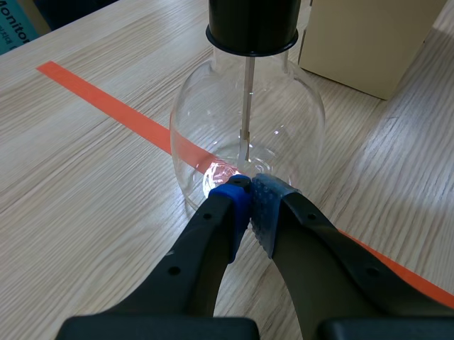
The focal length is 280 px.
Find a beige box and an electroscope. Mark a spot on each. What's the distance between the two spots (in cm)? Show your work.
Beige box: at (365, 39), depth ~ 23.8 cm
Electroscope: at (250, 120), depth ~ 13.2 cm
Gap across the image ~ 14.2 cm
Depth gap = 23.8 - 13.2 = 10.6 cm
Distance = sqrt(gap across the image**2 + depth gap**2) = sqrt(14.2**2 + 10.6**2) = 17.7 cm
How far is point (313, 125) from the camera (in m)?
0.151
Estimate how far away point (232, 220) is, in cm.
11.6
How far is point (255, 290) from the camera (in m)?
0.166
